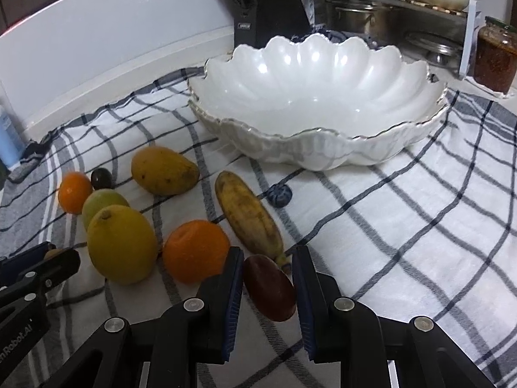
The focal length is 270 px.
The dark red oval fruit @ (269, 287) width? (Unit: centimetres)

1.8cm.

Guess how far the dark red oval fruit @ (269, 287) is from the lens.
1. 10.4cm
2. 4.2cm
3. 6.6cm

1. 10.4cm

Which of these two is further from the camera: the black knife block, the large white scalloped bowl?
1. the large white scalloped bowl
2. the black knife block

2. the black knife block

